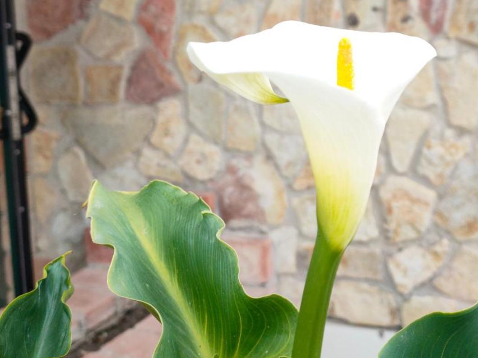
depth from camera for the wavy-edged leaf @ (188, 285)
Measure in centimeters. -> About 57.1 cm
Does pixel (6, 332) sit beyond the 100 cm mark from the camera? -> No
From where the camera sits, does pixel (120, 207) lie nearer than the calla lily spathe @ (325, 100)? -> No
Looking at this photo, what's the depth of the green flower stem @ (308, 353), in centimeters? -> About 51.7 cm
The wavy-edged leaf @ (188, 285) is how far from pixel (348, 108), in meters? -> About 0.158 m
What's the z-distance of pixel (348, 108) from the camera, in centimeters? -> About 48.6 cm
